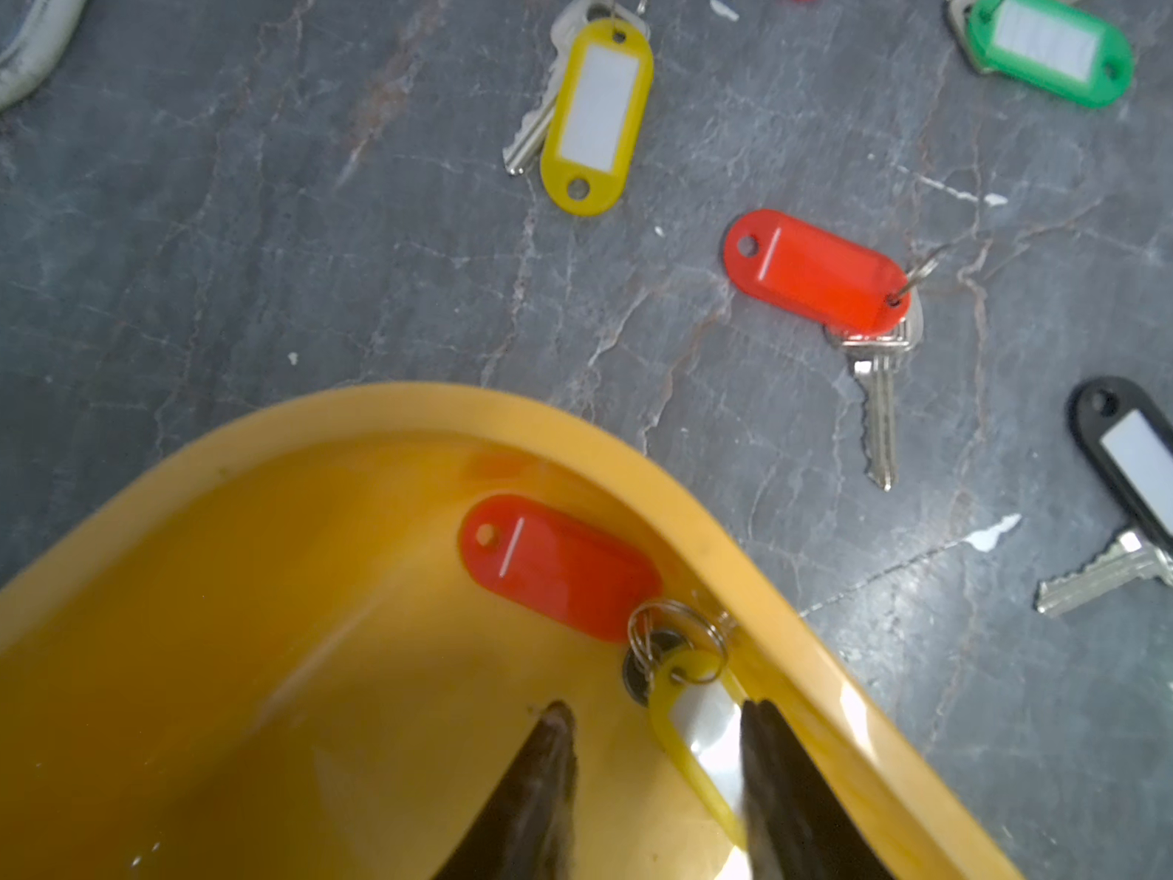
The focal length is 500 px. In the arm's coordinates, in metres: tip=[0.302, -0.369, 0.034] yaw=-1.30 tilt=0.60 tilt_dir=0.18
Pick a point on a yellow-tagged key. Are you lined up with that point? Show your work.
Yellow-tagged key: pixel (702, 731)
Going straight down, the gripper lands at: (652, 685)
Offset right in the image ≈ 0.011 m
Offset up in the image ≈ -0.009 m
Image right, in the arm's axes = (cos(yaw), sin(yaw)) = (cos(-1.30), sin(-1.30)) = (0.267, -0.964)
Image up, in the arm's axes = (-sin(yaw), cos(yaw)) = (0.964, 0.267)
Move = offset right × image right + offset up × image up = 0.011 × (0.267, -0.964) + (-0.009) × (0.964, 0.267) = (-0.006, -0.013) m
Goal = tip + move = (0.302, -0.369) + (-0.006, -0.013) = (0.296, -0.382) m
Length of the move = √((-0.006)² + (-0.013)²) = 0.014 m
Lined up (within 0.02 m)? 0.014 < 0.02, so yes
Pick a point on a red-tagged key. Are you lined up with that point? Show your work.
Red-tagged key: pixel (560, 564)
Going straight down, the gripper lands at: (652, 685)
Offset right in the image ≈ -0.022 m
Offset up in the image ≈ 0.026 m
Image right, in the arm's axes = (cos(yaw), sin(yaw)) = (cos(-1.30), sin(-1.30)) = (0.267, -0.964)
Image up, in the arm's axes = (-sin(yaw), cos(yaw)) = (0.964, 0.267)
Move = offset right × image right + offset up × image up = -0.022 × (0.267, -0.964) + 0.026 × (0.964, 0.267) = (0.019, 0.028) m
Goal = tip + move = (0.302, -0.369) + (0.019, 0.028) = (0.321, -0.341) m
Length of the move = √(0.019² + 0.028²) = 0.034 m
Lined up (within 0.02 m)? 0.034 ≥ 0.02, so no
